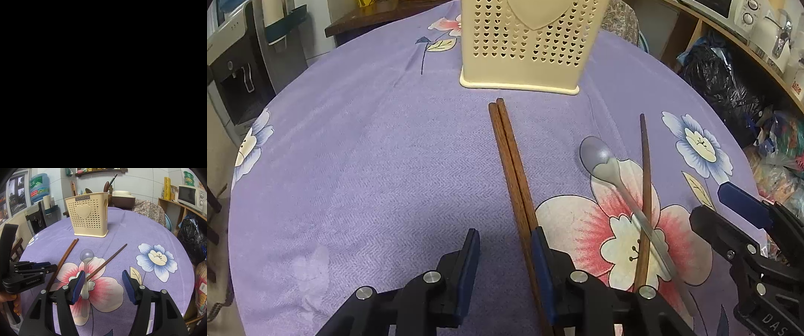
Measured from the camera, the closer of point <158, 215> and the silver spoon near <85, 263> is the silver spoon near <85, 263>.
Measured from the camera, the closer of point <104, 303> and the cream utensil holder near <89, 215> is point <104, 303>.
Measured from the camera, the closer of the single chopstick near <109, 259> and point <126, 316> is point <126, 316>.
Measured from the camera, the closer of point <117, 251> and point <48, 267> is point <48, 267>.
